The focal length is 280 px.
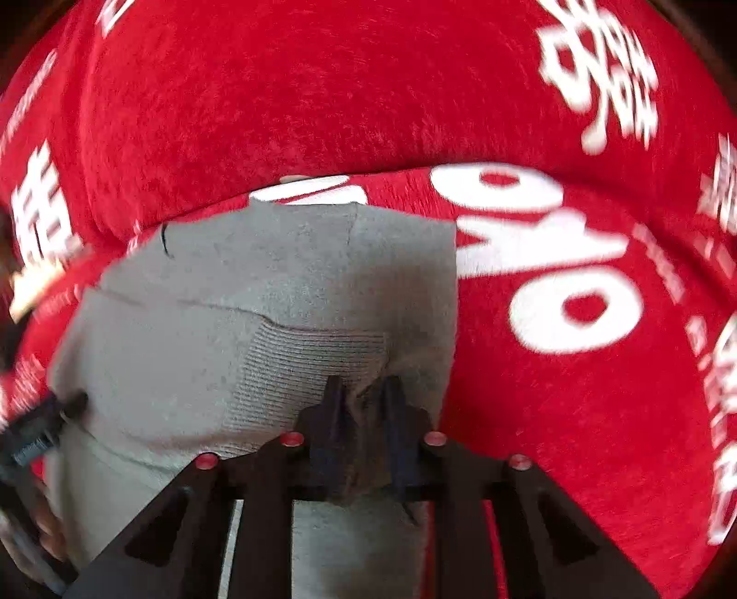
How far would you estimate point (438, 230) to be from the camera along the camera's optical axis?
0.15 meters

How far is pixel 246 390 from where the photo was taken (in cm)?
12.6

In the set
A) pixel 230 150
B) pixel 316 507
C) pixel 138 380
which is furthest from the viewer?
pixel 230 150

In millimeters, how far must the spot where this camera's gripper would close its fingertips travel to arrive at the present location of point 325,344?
29

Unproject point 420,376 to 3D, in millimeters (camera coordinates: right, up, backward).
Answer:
(24, -26, -114)

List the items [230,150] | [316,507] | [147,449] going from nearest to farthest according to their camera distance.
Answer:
1. [316,507]
2. [147,449]
3. [230,150]

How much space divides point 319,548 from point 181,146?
315 millimetres

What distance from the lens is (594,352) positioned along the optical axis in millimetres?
107

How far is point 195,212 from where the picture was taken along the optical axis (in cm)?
25.7

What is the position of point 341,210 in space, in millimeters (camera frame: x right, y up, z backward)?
(-14, 69, -180)

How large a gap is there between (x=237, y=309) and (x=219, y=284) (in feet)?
0.11

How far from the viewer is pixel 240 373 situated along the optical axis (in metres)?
0.13

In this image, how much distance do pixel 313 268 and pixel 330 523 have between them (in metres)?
0.13

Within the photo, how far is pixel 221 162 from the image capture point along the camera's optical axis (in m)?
0.22

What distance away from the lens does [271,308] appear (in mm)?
152

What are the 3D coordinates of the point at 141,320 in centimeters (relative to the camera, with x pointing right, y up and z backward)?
(-17.2, -0.5, -17.1)

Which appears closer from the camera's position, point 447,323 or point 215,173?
point 447,323

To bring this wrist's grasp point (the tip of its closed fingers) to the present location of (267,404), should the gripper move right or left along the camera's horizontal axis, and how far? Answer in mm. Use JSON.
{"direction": "left", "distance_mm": 44}

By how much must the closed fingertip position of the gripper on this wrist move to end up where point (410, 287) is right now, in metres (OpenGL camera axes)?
(0.023, 0.049, -0.010)

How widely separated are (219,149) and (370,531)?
294mm

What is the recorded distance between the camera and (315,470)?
6.8 centimetres

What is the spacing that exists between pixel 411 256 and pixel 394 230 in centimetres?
2.3

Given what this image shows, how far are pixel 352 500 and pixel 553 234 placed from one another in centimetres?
19.4

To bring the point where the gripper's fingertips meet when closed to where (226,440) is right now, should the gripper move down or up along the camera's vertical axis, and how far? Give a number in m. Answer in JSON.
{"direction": "down", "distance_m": 0.023}

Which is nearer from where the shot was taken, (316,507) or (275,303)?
(316,507)

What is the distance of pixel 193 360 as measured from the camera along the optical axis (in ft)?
0.47

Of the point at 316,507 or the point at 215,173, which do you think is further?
the point at 215,173
